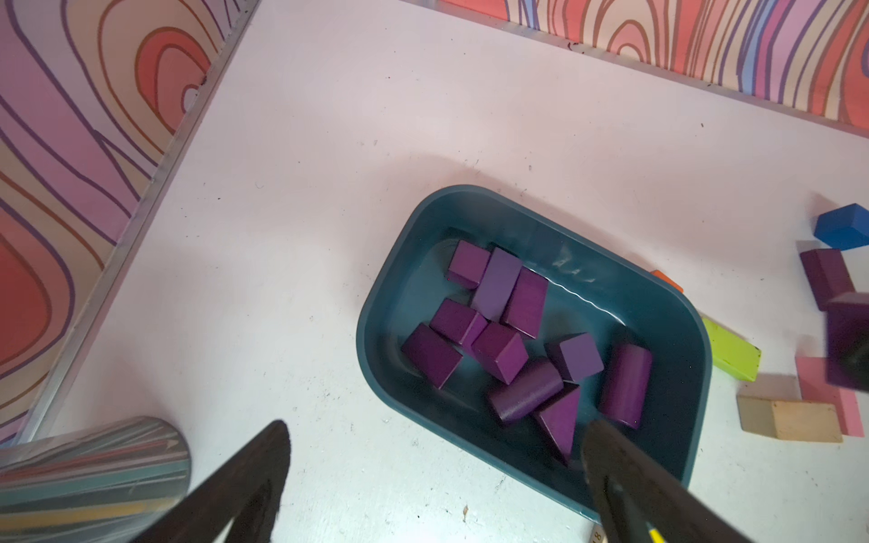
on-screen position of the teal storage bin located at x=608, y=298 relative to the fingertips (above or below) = Above.
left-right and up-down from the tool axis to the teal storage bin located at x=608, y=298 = Right: 0.157 m, down: 0.062 m.
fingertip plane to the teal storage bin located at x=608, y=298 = 0.172 m.
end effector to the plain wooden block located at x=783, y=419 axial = 0.108 m.
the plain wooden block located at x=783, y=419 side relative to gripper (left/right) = Right.
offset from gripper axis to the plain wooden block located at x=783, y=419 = Right: 0.288 m, down: 0.133 m.
